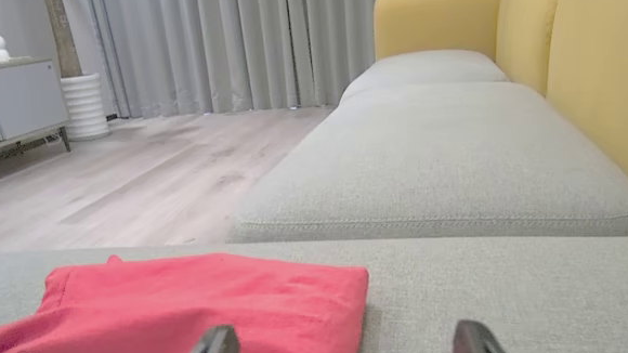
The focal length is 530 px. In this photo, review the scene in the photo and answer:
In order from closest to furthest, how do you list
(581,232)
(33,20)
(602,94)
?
1. (581,232)
2. (602,94)
3. (33,20)

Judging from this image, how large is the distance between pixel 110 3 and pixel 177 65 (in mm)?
566

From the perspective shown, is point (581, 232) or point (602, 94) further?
point (602, 94)

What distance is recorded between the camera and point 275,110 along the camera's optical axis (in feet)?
12.36

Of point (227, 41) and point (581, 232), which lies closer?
point (581, 232)

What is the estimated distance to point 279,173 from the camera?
0.82m

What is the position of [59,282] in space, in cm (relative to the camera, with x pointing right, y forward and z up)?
(-16.7, 35.0, -6.9)

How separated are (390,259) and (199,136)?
2.77 metres

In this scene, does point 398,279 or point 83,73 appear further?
point 83,73

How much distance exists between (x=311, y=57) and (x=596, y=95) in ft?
9.28

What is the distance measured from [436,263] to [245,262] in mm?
158

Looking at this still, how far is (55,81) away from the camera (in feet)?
9.83

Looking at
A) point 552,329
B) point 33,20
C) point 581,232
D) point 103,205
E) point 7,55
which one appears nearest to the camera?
point 552,329

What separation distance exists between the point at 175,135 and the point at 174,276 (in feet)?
9.85

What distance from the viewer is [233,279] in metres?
0.30

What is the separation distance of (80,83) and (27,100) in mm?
528

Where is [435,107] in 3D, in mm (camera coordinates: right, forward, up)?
(247, 1126, 135)

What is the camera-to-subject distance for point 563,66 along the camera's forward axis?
4.304 ft

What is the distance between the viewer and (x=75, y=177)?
2.50 metres

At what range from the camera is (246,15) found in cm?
374.3

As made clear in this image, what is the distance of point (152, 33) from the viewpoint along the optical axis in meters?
3.90

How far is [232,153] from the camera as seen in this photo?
2.64 metres

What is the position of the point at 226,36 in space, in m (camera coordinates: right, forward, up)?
(-0.561, 3.800, 0.887)
